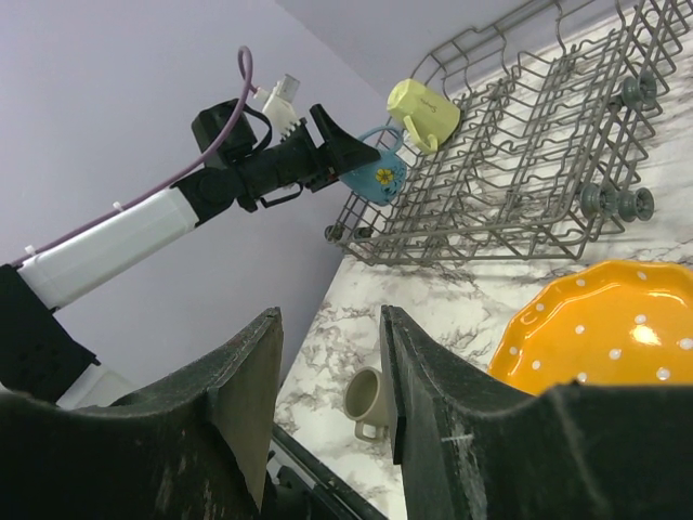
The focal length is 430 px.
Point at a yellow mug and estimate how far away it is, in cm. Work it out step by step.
Position in the image: (427, 114)
Endpoints: (394, 87), (449, 138)
Apparent size = √((449 − 394)² + (138 − 87)²) = 75 px
True size ≈ 13.0 cm
Distance = focal length × true size ÷ apparent size = 430 × 13.0 ÷ 75 = 74.5 cm
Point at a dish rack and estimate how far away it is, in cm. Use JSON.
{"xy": [535, 178], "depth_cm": 54.3}
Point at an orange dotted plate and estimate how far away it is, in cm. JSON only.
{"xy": [610, 324], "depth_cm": 33.1}
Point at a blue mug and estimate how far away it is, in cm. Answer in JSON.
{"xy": [376, 181], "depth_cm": 64.4}
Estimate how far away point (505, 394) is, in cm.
7.4
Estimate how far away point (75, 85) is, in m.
0.67
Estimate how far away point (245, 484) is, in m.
0.10
